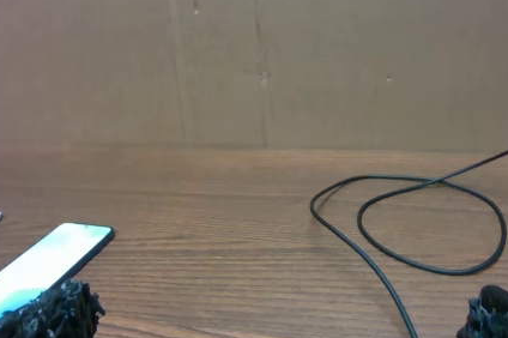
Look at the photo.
### Along the gripper's forward direction, how far do the fingertips have left to the phone at (66, 248) in centimetres? Format: JSON
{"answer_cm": 26.5}

### Tell me which way, left or right, the TCP should go for the phone at (66, 248). Format: JSON
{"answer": "left"}

